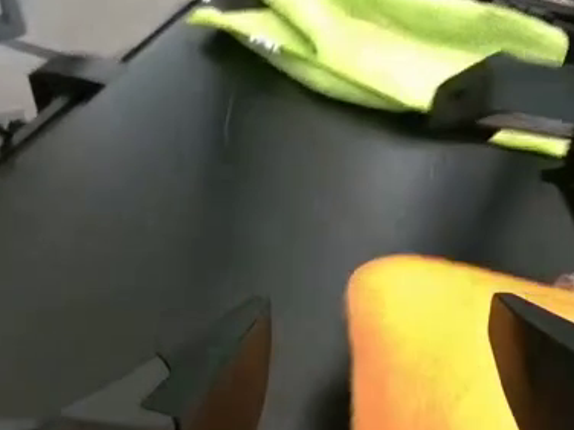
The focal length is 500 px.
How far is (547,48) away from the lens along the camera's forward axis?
37.8 centimetres

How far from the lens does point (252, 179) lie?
0.798ft

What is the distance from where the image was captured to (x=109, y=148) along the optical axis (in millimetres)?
246

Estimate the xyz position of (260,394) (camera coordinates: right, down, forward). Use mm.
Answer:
(-5, 34, 94)

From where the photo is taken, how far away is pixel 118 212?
0.705 ft

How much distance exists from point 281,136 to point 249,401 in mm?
201

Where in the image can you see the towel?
(454, 365)

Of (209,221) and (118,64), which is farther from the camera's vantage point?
(118,64)

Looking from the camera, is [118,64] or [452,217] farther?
[118,64]

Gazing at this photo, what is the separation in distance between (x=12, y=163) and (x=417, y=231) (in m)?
0.184

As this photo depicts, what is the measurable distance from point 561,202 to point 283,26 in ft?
0.721

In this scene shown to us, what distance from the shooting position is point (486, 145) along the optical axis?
300 mm

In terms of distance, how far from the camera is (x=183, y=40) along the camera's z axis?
33.9 cm

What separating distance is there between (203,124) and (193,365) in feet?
0.699

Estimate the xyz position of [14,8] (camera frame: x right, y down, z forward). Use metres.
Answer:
(-0.597, -0.455, 1.158)

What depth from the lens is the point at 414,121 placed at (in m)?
0.308

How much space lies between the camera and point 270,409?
0.520ft

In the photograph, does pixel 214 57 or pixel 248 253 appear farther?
pixel 214 57
